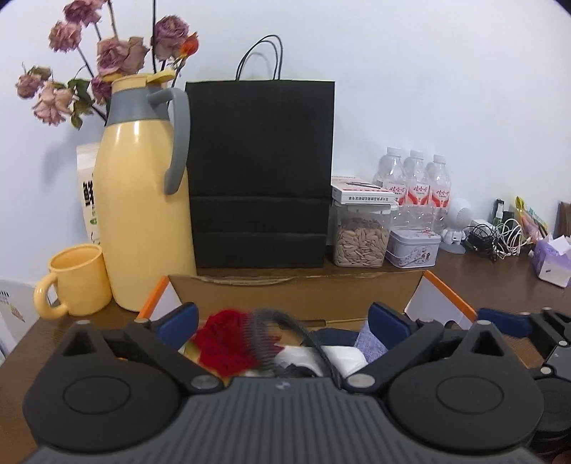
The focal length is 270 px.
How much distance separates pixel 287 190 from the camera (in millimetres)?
437

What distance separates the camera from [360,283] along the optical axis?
1.021 feet

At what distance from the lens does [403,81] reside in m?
0.485

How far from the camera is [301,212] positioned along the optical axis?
0.450 meters

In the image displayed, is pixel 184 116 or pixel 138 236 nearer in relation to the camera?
pixel 184 116

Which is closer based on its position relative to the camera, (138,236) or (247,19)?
(138,236)

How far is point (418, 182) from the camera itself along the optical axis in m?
0.528

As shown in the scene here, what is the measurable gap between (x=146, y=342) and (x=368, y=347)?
0.699 feet

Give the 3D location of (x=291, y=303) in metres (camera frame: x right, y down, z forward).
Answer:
(0.009, 0.078, 0.313)

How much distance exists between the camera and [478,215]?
0.617 metres

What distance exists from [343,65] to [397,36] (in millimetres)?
172

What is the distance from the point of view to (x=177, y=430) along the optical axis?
0.041 meters

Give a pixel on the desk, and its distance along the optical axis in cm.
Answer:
(493, 282), 41.7 cm

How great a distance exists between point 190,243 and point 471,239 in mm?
660

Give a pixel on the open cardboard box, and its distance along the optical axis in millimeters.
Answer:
(296,289), 306 millimeters

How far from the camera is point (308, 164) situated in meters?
0.424

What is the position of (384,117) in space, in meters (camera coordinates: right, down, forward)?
(0.220, -0.265, 0.514)

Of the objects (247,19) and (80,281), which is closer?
(80,281)

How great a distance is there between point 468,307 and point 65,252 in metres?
0.550
